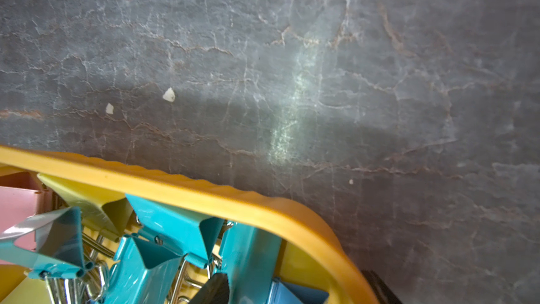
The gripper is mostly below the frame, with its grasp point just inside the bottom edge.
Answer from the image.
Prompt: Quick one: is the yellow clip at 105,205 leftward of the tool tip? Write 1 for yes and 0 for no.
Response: 1

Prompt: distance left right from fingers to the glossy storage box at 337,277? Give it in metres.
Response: From here, 0.013 m right.

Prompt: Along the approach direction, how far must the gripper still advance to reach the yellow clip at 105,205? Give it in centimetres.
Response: 3.8 cm ahead.

